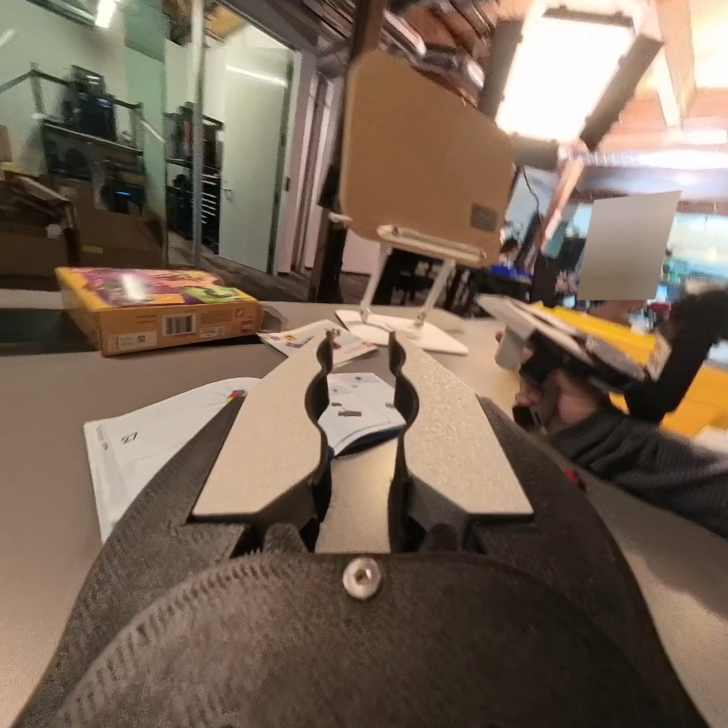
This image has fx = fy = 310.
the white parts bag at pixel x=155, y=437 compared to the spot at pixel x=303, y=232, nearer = white parts bag at pixel x=155, y=437
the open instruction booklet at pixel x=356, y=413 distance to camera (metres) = 0.277
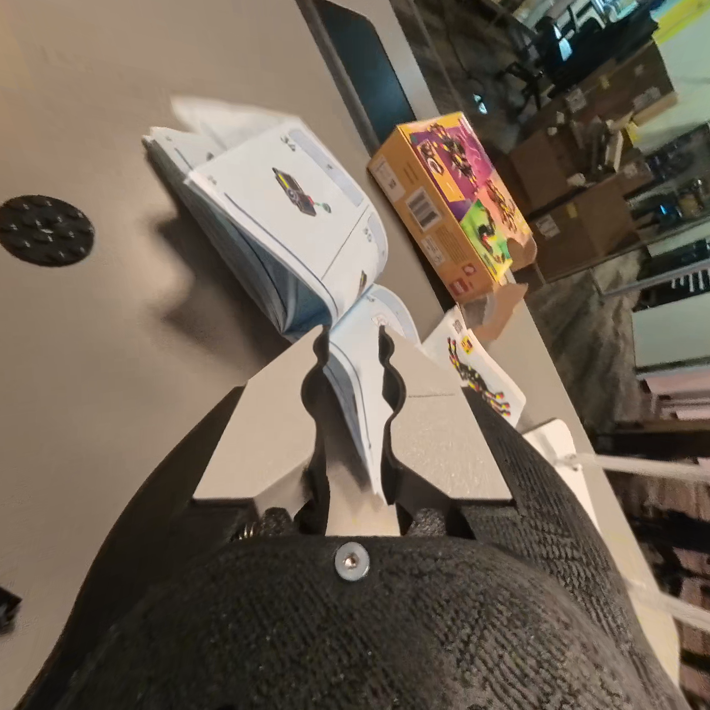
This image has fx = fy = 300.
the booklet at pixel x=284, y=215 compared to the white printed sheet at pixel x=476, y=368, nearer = booklet
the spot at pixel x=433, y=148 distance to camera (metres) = 0.263
